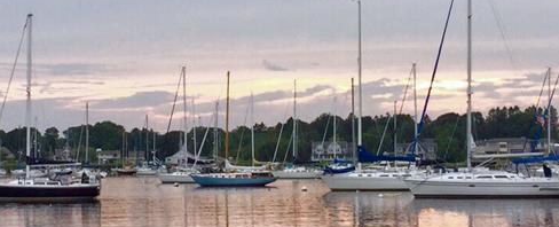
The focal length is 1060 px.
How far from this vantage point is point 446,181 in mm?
57962

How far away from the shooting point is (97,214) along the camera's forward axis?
164ft

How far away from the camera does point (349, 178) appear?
2865 inches

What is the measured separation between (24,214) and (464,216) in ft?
69.8

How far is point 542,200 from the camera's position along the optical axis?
185 feet

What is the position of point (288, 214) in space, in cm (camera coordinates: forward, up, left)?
(4729, -452, -39)

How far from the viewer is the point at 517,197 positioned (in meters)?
57.4

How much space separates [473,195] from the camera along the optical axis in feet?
188

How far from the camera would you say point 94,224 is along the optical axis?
43316mm

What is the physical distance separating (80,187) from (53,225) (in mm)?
19672

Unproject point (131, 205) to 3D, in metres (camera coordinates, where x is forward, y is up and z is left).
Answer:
(58.30, -5.02, 8.06)

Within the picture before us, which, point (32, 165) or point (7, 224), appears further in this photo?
point (32, 165)

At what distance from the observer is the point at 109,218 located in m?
47.1

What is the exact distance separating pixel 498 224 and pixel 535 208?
11224 mm

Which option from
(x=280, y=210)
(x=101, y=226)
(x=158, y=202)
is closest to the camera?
(x=101, y=226)

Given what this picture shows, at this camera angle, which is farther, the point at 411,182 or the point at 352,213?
the point at 411,182

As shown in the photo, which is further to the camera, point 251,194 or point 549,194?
point 251,194

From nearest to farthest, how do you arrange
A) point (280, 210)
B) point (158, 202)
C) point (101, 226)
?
point (101, 226)
point (280, 210)
point (158, 202)

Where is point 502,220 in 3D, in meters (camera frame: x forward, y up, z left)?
(41.40, -4.24, -8.80)

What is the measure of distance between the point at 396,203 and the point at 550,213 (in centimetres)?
1149

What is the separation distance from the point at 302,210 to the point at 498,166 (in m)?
25.1

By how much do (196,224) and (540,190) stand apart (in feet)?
75.4

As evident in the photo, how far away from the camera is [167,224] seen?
42.1 meters
